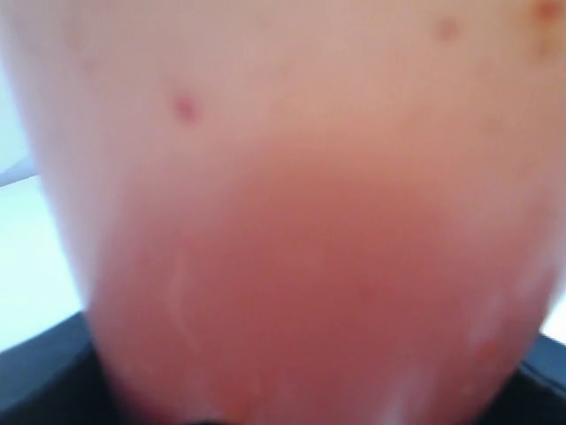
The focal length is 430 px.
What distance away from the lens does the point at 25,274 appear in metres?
0.30

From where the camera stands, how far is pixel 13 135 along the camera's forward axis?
0.36 m
